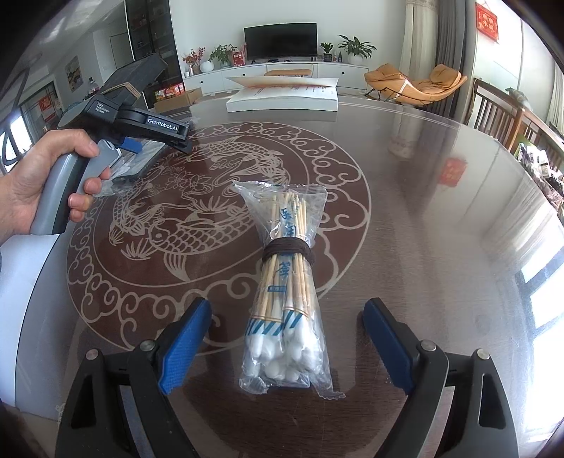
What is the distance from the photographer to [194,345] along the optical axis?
0.087m

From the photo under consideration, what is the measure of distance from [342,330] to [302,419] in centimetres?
5.6

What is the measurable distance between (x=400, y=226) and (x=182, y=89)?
3.331 meters

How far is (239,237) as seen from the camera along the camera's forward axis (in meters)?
0.159

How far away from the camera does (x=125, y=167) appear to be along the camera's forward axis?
0.789ft

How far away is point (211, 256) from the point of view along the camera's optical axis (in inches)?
5.91

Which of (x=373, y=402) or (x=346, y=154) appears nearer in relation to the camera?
(x=373, y=402)

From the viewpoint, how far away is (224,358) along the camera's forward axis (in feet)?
0.348

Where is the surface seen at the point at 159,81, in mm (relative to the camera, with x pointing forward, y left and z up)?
(2166, 1895, 2415)

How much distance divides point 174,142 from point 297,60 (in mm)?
2828

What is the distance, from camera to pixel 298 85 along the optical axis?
370mm

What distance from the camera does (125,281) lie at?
0.453ft

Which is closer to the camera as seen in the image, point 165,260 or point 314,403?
point 314,403

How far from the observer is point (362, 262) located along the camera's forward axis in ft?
0.459

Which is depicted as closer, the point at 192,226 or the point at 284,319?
the point at 284,319

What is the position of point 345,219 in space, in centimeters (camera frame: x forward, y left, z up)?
(16.5, -4.7, 1.8)

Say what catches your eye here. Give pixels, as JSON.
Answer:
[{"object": "dark brown band", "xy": [289, 250]}]

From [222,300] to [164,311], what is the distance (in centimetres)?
4.3
